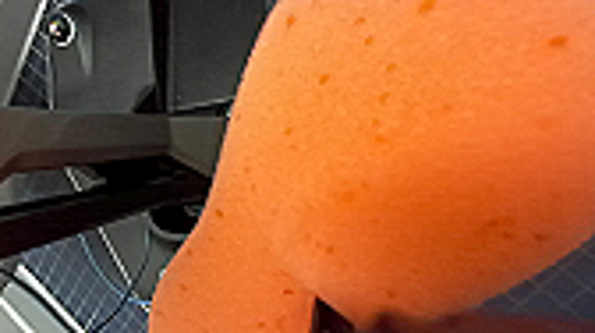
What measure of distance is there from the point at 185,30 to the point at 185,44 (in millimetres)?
24

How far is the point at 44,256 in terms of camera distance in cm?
92.1

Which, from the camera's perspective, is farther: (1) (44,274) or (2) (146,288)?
(1) (44,274)

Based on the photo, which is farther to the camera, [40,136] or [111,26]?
[111,26]

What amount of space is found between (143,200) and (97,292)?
819 millimetres

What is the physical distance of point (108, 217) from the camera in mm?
215

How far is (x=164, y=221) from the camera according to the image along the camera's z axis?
44.8 centimetres

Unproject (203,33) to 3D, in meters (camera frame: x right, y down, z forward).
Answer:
(-0.134, -0.213, 0.483)

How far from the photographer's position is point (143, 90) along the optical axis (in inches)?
18.54

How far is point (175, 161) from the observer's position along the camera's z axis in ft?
0.924

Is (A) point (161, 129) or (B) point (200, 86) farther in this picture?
(B) point (200, 86)

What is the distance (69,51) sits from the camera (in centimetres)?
52.2

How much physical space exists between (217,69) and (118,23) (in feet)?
0.613

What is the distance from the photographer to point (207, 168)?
0.302 meters

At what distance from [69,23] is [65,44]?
0.035 meters

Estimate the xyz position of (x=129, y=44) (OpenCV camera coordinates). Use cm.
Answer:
(-25.3, -19.8, 48.7)

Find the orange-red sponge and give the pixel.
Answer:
(416,154)

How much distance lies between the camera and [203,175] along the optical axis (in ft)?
0.998
